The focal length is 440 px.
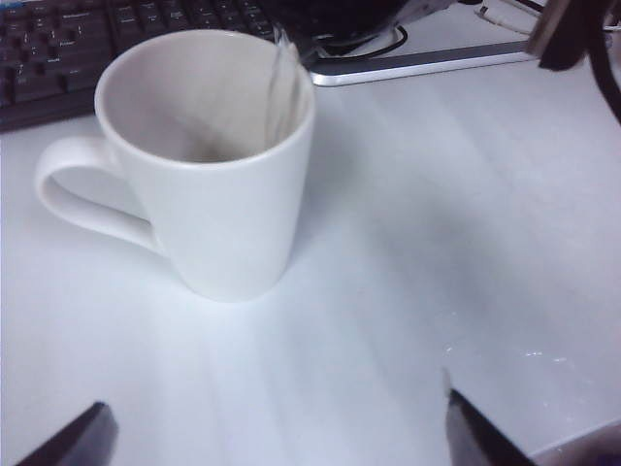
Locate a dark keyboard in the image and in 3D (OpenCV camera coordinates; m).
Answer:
(59, 49), at (-0.194, -0.138, 0.330)

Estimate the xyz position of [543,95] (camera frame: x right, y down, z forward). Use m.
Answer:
(0.196, -0.121, 0.386)

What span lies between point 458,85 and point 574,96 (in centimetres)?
10.3

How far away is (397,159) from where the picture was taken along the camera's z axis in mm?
331

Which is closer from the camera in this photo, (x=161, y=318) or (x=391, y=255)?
(x=161, y=318)

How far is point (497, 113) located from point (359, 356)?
24.5 cm

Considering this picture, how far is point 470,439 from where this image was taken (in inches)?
3.14

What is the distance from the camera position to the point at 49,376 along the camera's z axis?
0.226 m

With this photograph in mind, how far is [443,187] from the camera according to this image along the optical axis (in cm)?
31.9

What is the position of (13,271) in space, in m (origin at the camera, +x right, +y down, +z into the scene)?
(-0.177, 0.022, 0.256)

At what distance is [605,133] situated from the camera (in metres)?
0.365

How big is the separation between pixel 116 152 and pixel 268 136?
0.078 m

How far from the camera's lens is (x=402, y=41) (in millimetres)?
403

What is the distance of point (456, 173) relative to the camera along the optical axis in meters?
0.328

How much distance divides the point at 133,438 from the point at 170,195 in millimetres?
126

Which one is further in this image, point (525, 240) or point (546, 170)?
point (546, 170)

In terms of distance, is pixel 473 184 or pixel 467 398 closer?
pixel 467 398

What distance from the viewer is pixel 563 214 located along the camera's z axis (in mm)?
314
